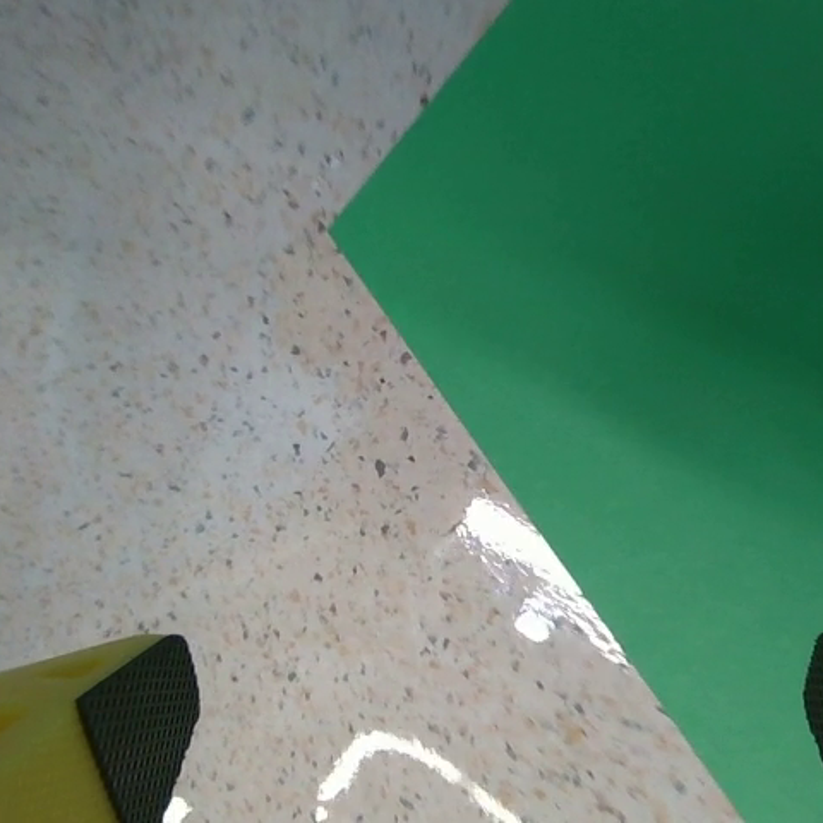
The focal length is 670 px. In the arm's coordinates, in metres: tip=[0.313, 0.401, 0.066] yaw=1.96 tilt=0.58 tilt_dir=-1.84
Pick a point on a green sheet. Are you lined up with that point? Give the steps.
Green sheet: at (700, 249)
Going straight down, the gripper lands at: (619, 554)
Error right in the picture ≈ 0.016 m
Error up in the picture ≈ 0.062 m
Picture right, in the arm's axes = (cos(yaw), sin(yaw)) = (cos(1.96), sin(1.96)) = (-0.379, 0.925)
Picture up, in the arm's axes = (-sin(yaw), cos(yaw)) = (-0.925, -0.379)
Move = error right × picture right + error up × picture up = 0.016 × (-0.379, 0.925) + 0.062 × (-0.925, -0.379) = (-0.063, -0.009) m
New position = tip + move = (0.313, 0.401) + (-0.063, -0.009) = (0.250, 0.392) m
Distance to move = √((-0.063)² + (-0.009)²) = 0.064 m
Lined up (within 0.02 m)? 0.064 ≥ 0.02, so no
